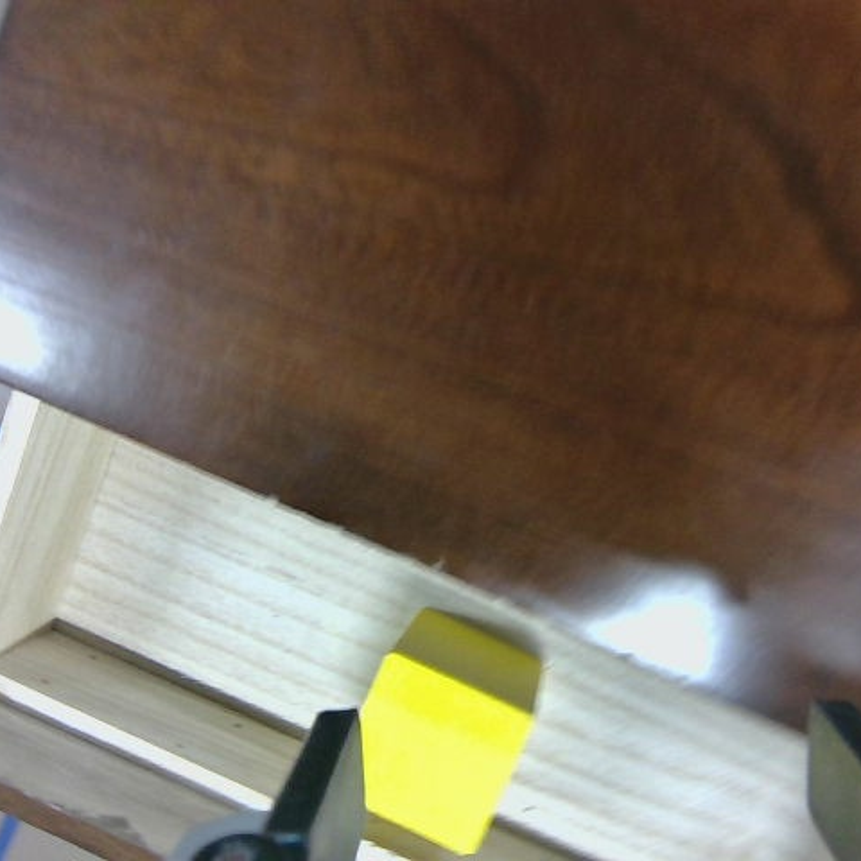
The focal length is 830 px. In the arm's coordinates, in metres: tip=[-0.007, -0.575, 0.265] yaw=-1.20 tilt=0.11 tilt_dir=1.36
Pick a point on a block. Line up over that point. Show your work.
Block: at (449, 707)
Where the gripper would land: (583, 648)
Gap right in the picture ~ -0.043 m
Gap up in the picture ~ -0.035 m
Picture right, in the arm's axes = (cos(yaw), sin(yaw)) = (cos(-1.20), sin(-1.20)) = (0.362, -0.932)
Picture up, in the arm's axes = (-sin(yaw), cos(yaw)) = (0.932, 0.362)
Move = gap right * picture right + gap up * picture up = -0.043 * (0.362, -0.932) + (-0.035) * (0.932, 0.362) = (-0.048, 0.027) m
Goal = tip + move = (-0.007, -0.575) + (-0.048, 0.027) = (-0.055, -0.548) m
Distance to move = sqrt((-0.048)**2 + 0.027**2) = 0.055 m
Lined up before the move (within 0.02 m)? 0.055 >= 0.02, so no
